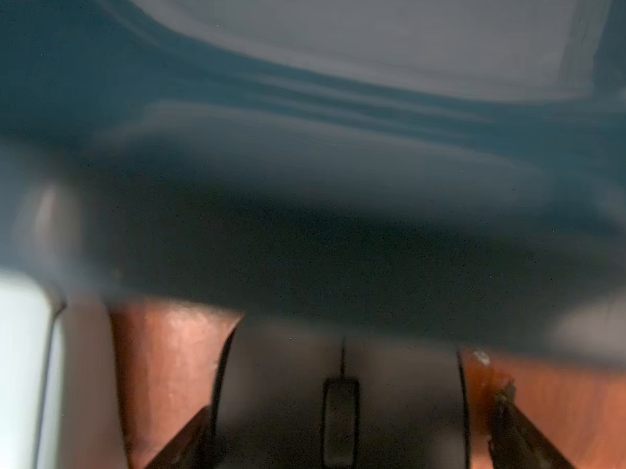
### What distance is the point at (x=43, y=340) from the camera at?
Around 7.7 cm

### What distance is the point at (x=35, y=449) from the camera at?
Around 7.7 cm

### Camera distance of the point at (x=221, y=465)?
Around 7.5 cm

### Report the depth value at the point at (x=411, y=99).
Around 7.1 cm

